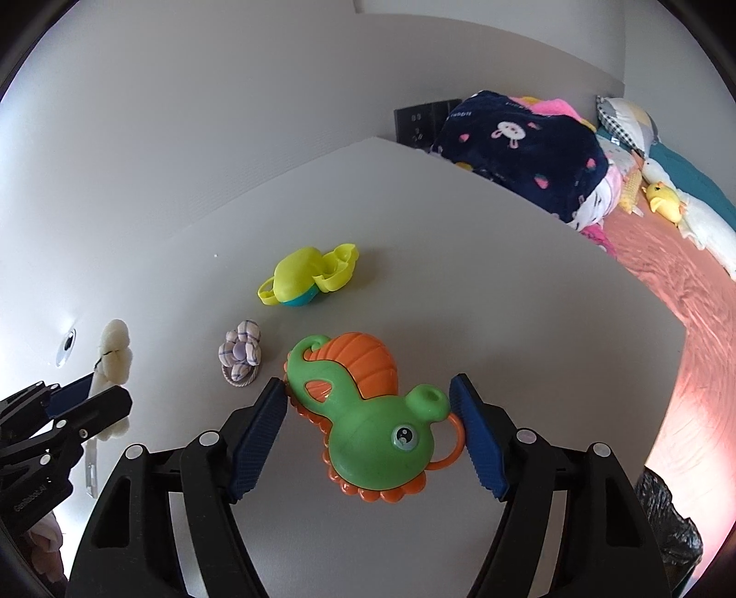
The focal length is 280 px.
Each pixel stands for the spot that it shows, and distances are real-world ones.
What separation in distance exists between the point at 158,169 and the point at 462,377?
1.225 feet

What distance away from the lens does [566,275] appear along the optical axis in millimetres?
185

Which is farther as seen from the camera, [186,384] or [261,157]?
[261,157]

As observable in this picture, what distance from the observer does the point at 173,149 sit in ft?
0.77

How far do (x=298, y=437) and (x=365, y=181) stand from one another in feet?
0.88

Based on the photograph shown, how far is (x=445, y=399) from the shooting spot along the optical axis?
94 millimetres

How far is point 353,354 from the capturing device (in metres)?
0.10

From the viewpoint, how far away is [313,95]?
29.3 centimetres

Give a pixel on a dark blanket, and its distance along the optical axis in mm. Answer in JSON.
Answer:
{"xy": [520, 152], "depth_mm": 313}

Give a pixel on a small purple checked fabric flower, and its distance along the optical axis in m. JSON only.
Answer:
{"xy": [242, 354], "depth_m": 0.169}

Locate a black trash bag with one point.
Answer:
(672, 525)

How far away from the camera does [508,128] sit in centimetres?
31.8

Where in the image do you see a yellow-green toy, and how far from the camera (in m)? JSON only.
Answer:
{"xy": [308, 274], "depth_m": 0.180}

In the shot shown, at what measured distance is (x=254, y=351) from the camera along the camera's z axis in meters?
0.16

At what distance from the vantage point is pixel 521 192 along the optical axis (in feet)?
1.09

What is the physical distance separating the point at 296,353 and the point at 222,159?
0.31 metres

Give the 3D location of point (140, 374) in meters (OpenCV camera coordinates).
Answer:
(-0.200, 0.057, 0.183)

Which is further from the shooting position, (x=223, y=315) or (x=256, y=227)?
(x=256, y=227)

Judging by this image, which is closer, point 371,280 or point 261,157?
point 371,280

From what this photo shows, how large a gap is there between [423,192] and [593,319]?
200 millimetres

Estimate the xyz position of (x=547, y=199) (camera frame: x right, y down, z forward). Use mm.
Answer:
(249, -153, 315)
